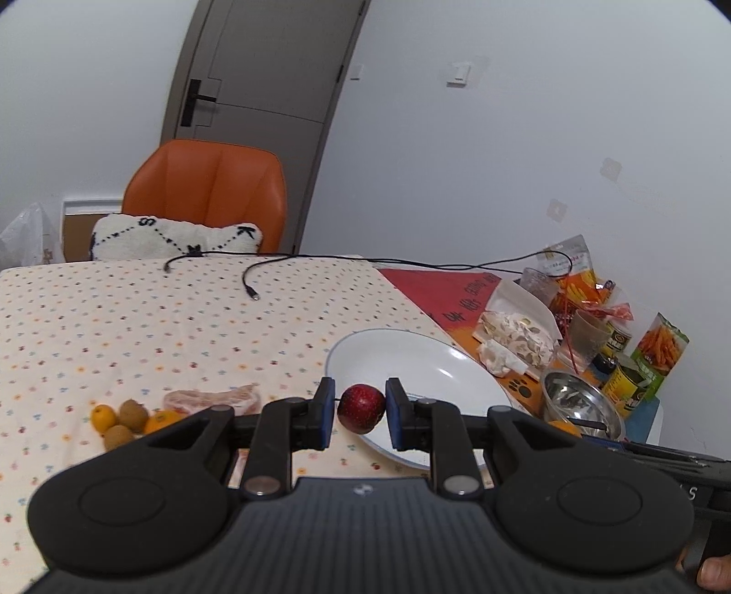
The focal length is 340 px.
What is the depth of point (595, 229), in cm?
70.9
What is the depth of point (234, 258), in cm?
55.6
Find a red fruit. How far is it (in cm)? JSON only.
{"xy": [361, 407], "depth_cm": 13.6}
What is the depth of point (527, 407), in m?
0.402
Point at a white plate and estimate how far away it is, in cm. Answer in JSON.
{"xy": [430, 370], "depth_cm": 40.0}
